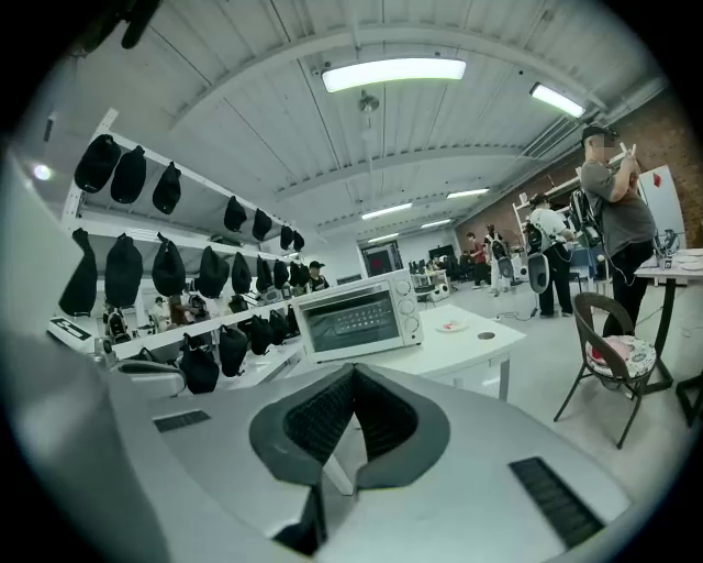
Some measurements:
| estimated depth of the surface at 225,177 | 1.74 m |
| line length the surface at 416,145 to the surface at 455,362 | 3.08 m |
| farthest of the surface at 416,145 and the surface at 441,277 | the surface at 441,277 |
